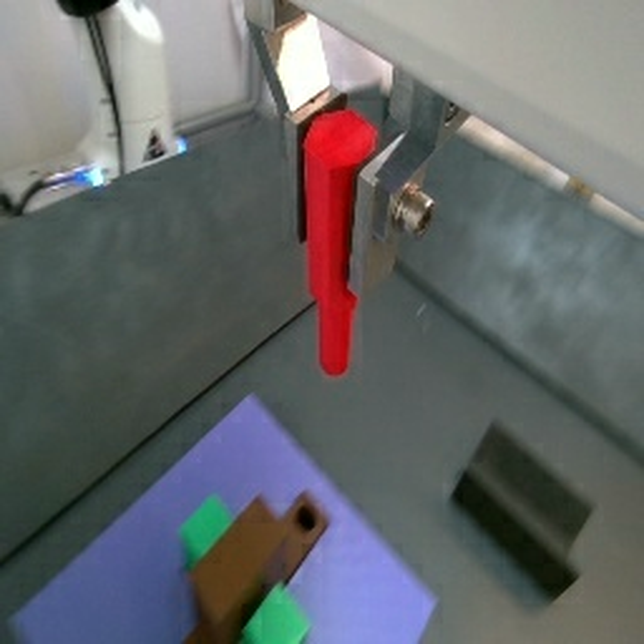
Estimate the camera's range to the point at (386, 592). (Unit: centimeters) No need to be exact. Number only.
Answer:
33
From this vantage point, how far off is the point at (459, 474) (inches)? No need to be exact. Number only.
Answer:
18
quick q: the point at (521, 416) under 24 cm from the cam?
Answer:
No
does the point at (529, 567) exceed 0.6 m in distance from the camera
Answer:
No
